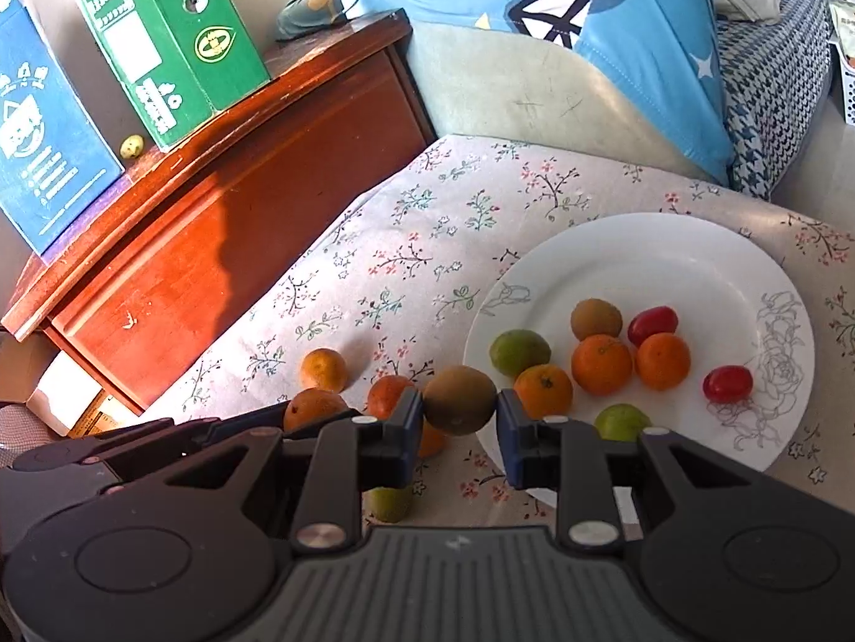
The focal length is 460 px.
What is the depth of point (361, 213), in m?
0.463
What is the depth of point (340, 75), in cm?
41.6
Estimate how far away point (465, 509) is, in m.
0.228
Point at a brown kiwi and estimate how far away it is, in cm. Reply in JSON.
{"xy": [460, 399], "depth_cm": 14.2}
